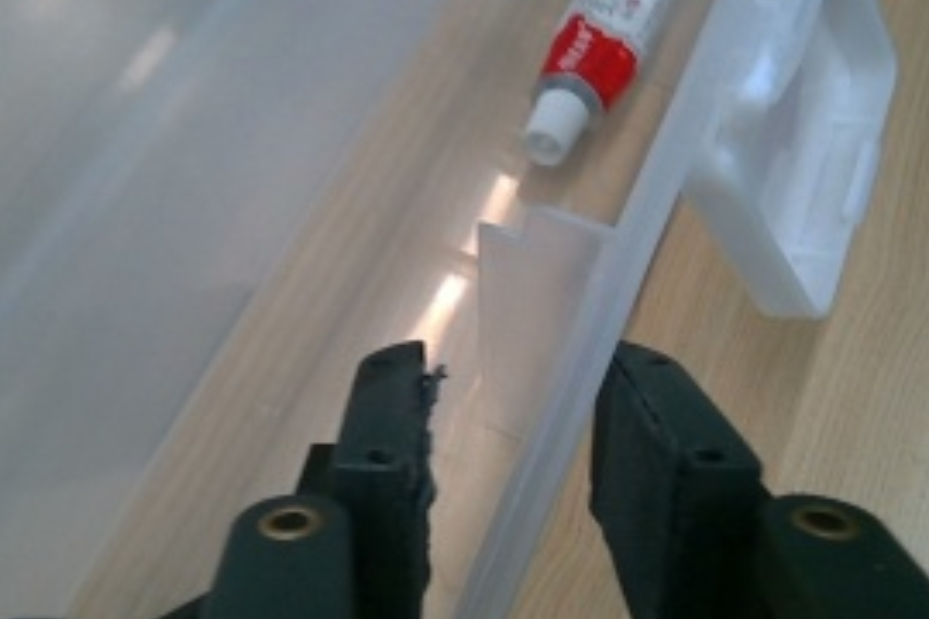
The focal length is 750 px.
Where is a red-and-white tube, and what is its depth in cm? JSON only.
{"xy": [614, 18], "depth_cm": 21.6}
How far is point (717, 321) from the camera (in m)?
0.20
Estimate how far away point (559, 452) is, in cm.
8.8
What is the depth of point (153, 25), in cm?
25.0
